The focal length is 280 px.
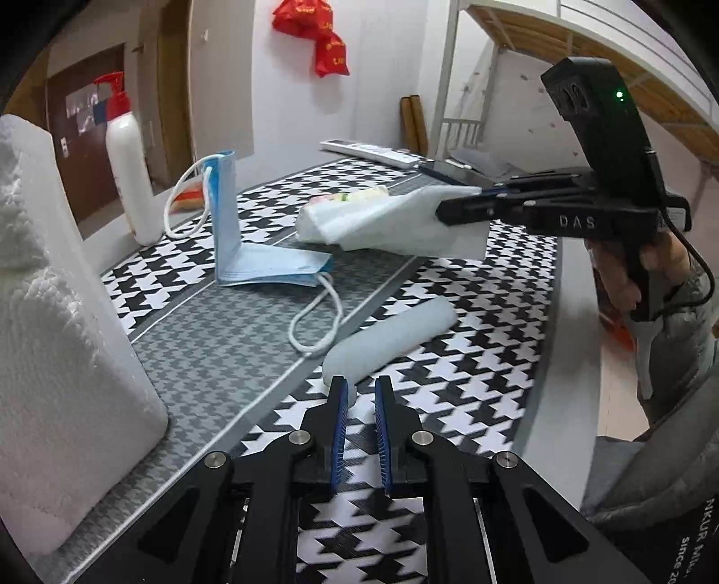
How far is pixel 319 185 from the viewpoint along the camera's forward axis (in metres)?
0.327

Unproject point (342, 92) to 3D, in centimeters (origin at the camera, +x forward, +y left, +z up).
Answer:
(127.4, 11.9, 132.1)

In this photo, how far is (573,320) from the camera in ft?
0.637

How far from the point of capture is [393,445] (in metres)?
0.076

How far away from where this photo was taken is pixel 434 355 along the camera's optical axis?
0.163 meters

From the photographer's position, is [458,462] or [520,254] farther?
[520,254]

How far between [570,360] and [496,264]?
0.112 m

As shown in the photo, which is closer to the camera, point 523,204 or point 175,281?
point 523,204

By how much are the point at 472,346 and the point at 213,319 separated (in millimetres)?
173

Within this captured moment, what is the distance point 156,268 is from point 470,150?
1757 mm

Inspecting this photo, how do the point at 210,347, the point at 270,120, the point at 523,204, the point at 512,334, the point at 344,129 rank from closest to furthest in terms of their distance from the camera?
the point at 523,204
the point at 210,347
the point at 512,334
the point at 270,120
the point at 344,129

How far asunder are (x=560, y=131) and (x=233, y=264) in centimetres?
235.0

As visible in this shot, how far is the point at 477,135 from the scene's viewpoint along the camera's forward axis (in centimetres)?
165.1

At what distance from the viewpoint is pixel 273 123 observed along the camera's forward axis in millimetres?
1089

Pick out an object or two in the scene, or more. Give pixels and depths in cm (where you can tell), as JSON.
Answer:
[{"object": "white foam roll", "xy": [391, 337], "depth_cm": 15.6}, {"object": "big white foam block", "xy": [59, 315]}, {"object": "blue face mask", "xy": [234, 234], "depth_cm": 18.7}, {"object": "tissue", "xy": [396, 220], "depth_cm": 17.9}]

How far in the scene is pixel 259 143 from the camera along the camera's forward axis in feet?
3.610

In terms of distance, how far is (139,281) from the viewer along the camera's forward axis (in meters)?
0.188

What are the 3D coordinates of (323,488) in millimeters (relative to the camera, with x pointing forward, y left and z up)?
(62, 10, -47)
